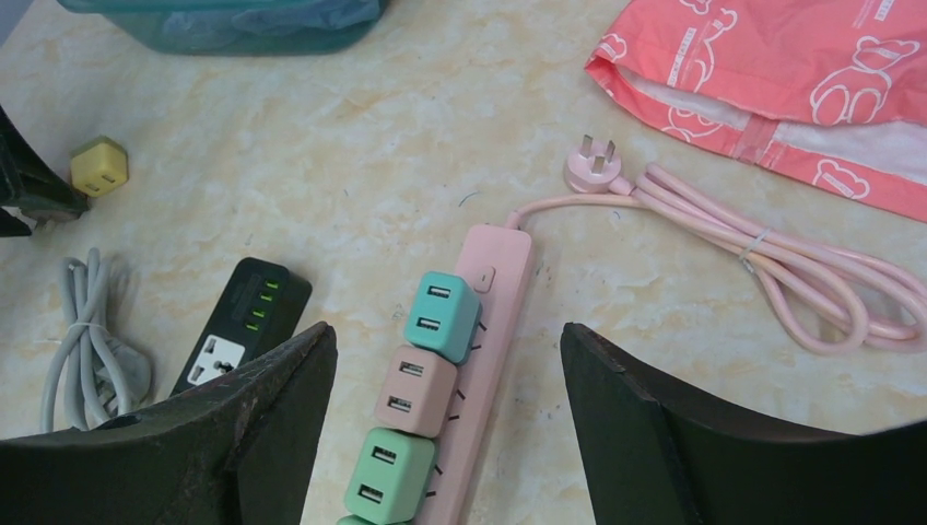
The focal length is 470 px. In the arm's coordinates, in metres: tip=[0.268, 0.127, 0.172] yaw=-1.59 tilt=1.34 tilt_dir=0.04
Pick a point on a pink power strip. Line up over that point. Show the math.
Pink power strip: at (499, 273)
Spot straight below the gripper: (519, 413)
Offset right in the image ≈ -0.005 m
Offset up in the image ≈ 0.080 m
Image right, in the arm's axes = (cos(yaw), sin(yaw)) = (cos(-1.59), sin(-1.59)) = (-0.019, -1.000)
Image up, in the arm's axes = (-sin(yaw), cos(yaw)) = (1.000, -0.019)
Move = offset right · image right + offset up · image up = -0.005 · (-0.019, -1.000) + 0.080 · (1.000, -0.019) = (0.080, 0.003) m
Goal = tip + move = (0.268, 0.127) + (0.080, 0.003) = (0.348, 0.130) m
Length of the move = √(0.080² + 0.003²) = 0.080 m
Lined up to begin with (within 0.02 m)? 0.080 ≥ 0.02, so no
